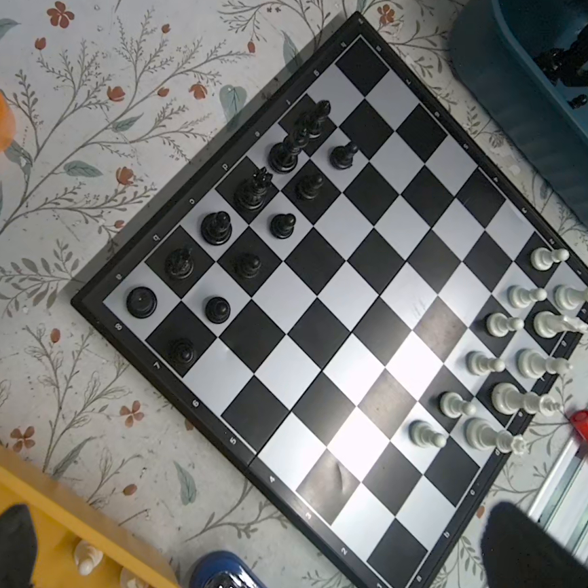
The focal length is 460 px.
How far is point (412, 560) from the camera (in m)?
0.30
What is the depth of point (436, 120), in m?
0.34
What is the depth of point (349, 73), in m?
0.33
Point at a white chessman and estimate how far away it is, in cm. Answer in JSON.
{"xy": [523, 297], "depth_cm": 33.2}
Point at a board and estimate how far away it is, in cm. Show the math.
Position in the image: (341, 345)
Endpoints: (235, 464), (511, 185)
Apparent size = sqrt((511 - 235)^2 + (464 - 185)^2) = 392 px
Actual size: about 27.8 cm
Depth = focal length * actual size / apparent size = 460 * 27.8 / 392 = 32.6 cm
